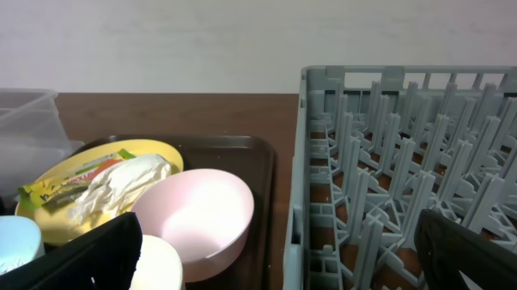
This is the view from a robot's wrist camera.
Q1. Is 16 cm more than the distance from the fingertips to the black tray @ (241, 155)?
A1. no

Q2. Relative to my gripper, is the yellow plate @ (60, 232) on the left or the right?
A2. left

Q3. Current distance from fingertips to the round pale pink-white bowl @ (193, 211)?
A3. 22.8 cm

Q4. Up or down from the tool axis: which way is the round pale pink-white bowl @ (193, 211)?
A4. down

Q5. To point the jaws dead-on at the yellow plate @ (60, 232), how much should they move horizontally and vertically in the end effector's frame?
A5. left by 22.5 cm, then down by 14.5 cm

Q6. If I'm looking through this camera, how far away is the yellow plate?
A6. 29.2 cm

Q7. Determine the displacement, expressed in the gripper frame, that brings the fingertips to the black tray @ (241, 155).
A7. left by 4.7 cm, then down by 12.9 cm, then forward by 29.0 cm

